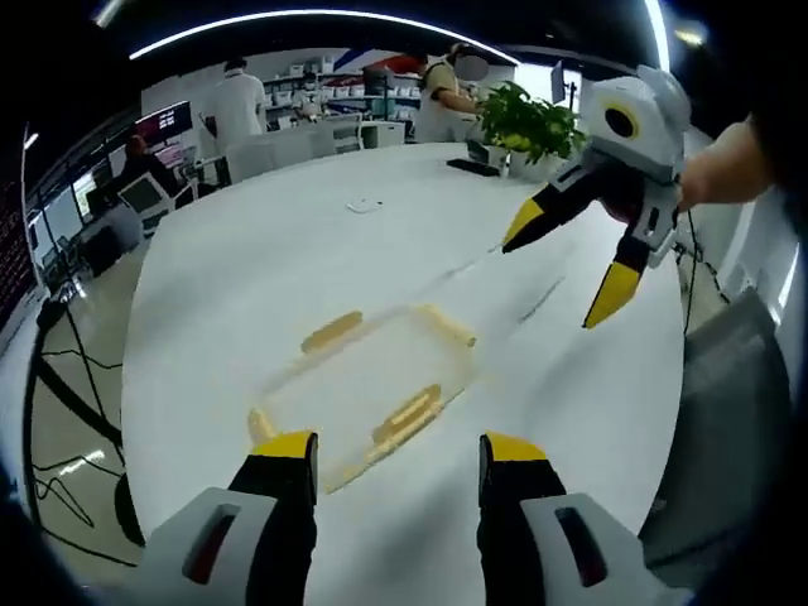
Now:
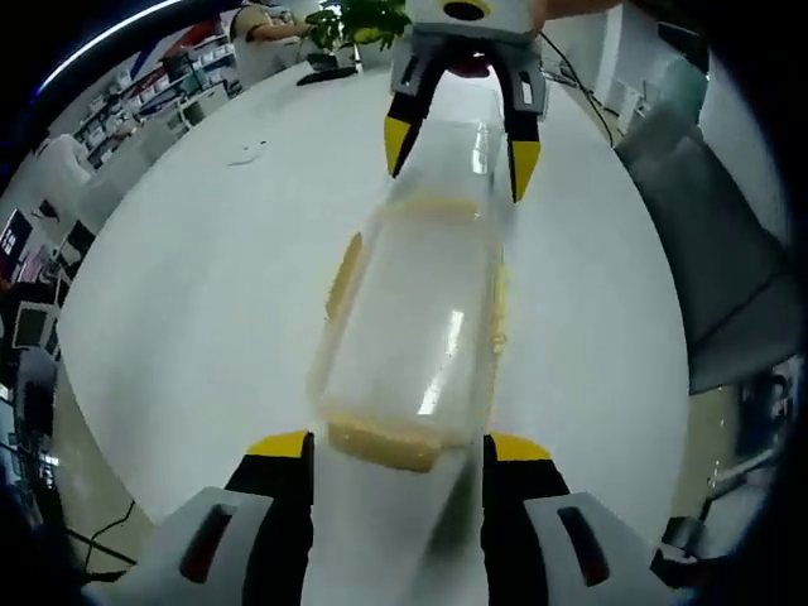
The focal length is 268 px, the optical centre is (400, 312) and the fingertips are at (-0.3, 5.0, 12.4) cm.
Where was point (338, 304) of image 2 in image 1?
[315, 348]
